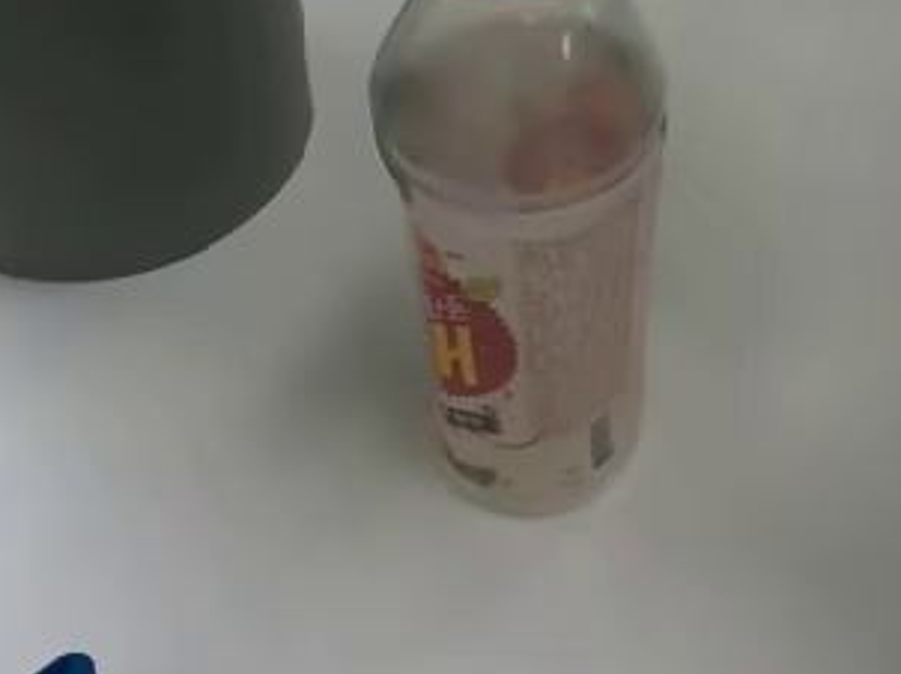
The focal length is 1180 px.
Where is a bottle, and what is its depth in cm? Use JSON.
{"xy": [520, 117], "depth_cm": 24.2}
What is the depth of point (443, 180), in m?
0.252
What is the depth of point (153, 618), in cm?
35.1
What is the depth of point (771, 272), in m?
0.418
